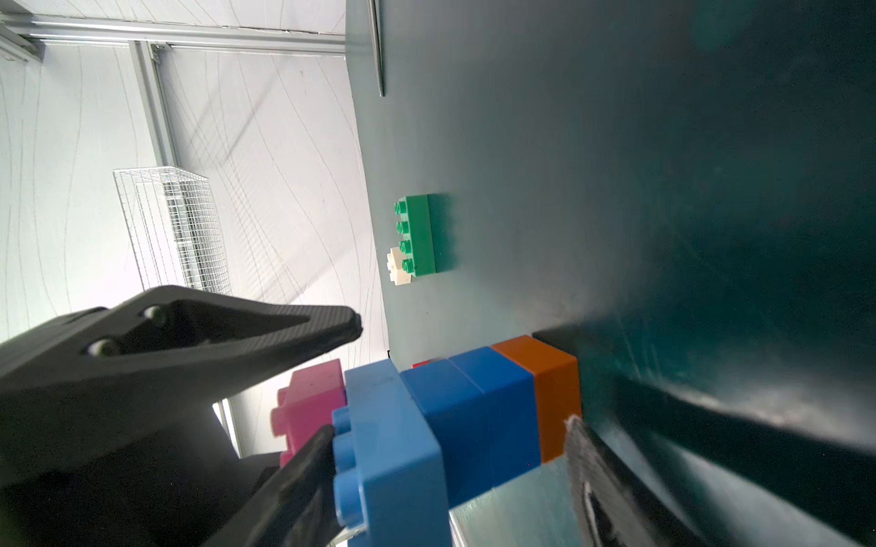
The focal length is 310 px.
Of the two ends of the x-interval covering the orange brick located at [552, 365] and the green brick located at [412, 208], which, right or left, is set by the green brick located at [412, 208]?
Left.

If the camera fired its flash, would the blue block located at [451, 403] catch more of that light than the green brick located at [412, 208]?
Yes.

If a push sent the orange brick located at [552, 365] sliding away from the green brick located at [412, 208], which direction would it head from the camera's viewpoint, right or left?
Right.

